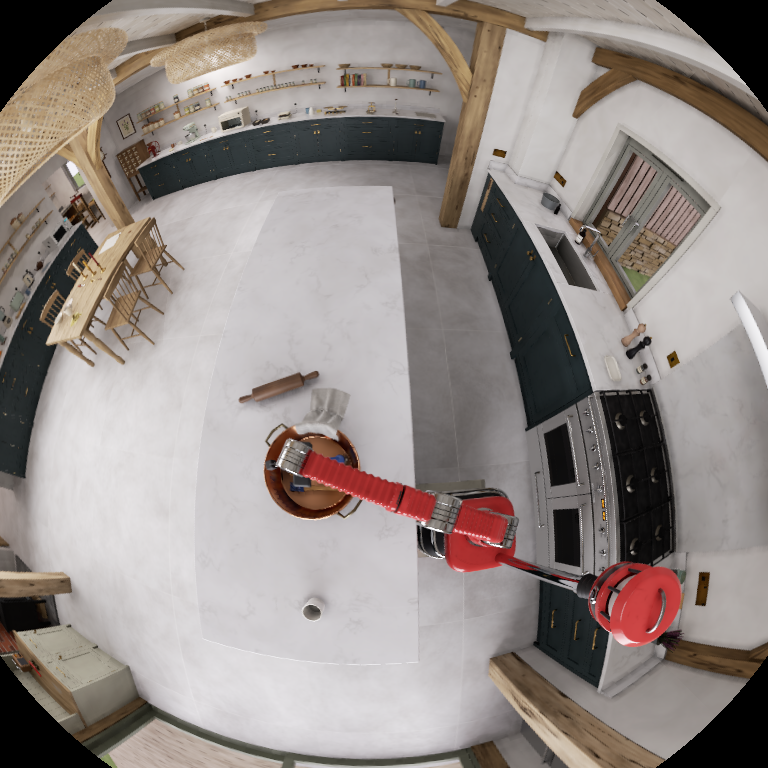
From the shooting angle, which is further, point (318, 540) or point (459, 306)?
point (459, 306)

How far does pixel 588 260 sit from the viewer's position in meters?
1.74

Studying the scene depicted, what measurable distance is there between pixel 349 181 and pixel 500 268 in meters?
2.78

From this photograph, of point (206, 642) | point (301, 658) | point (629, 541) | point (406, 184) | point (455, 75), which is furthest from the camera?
point (406, 184)

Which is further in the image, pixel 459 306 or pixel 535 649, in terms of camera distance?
pixel 459 306

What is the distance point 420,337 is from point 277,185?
357.7cm

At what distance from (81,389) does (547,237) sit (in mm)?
5289

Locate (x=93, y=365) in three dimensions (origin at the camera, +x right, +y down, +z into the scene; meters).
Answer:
(-3.531, -0.225, 2.141)

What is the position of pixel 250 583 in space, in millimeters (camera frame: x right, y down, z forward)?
(-535, 800, 852)

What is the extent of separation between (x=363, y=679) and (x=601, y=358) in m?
2.76

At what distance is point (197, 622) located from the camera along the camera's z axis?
1331 mm

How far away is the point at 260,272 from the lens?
147.4 centimetres

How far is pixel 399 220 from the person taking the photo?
311.4 centimetres

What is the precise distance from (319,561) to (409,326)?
6.555ft

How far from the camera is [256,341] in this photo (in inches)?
50.56

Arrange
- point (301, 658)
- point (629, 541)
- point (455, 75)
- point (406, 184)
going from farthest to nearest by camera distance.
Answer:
point (406, 184)
point (455, 75)
point (629, 541)
point (301, 658)

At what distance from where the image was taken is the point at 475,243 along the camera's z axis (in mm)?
3012

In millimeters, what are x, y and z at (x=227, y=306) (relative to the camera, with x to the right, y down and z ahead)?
(-1580, -783, 2492)

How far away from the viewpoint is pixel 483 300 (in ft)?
8.64

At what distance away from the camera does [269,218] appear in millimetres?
1706

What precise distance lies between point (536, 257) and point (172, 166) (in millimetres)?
6261

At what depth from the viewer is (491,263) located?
8.674ft

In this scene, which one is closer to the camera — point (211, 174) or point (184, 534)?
point (184, 534)
